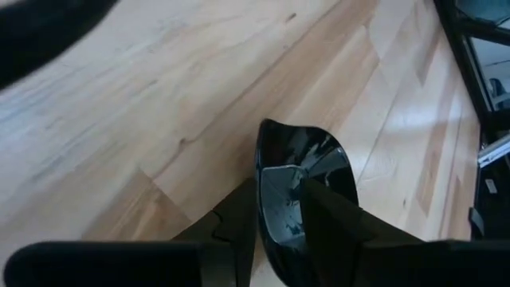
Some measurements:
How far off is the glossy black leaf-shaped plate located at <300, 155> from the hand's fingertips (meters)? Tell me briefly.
It's 0.045 metres.
